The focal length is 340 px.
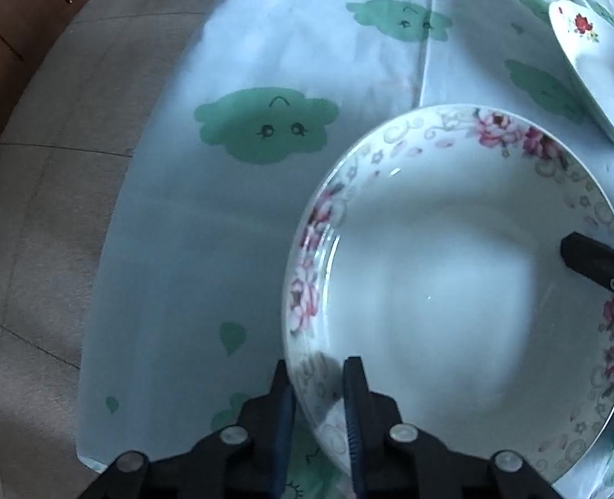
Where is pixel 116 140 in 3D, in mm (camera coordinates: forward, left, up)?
(1018, 662, 392)

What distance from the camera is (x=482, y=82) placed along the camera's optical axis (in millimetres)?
165

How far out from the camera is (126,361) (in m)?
0.132

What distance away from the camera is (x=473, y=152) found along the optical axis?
136mm

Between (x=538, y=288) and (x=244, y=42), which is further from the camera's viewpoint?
(x=244, y=42)

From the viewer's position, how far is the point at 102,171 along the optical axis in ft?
3.287

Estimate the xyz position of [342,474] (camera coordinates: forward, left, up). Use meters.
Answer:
(0.125, -0.015, -0.097)

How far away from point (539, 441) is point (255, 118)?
0.206 meters

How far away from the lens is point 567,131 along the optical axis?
16.3 cm

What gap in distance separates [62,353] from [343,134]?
118.6 cm

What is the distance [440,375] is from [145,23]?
5.366ft

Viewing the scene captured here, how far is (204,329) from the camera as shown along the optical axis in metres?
0.135

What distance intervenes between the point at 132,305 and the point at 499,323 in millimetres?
165

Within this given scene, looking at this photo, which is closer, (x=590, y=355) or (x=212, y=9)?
(x=590, y=355)

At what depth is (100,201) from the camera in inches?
38.73

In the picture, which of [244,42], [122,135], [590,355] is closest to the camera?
[590,355]

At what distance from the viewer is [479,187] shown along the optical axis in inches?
5.57

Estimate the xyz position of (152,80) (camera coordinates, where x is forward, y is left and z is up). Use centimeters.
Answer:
(106.1, 56.8, 63.1)

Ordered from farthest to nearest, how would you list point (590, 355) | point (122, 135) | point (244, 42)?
point (122, 135), point (244, 42), point (590, 355)

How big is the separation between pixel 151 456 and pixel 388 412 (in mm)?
113

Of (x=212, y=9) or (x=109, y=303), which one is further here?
(x=212, y=9)

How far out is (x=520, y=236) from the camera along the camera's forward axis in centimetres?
14.2

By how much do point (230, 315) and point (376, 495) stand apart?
3.72 inches
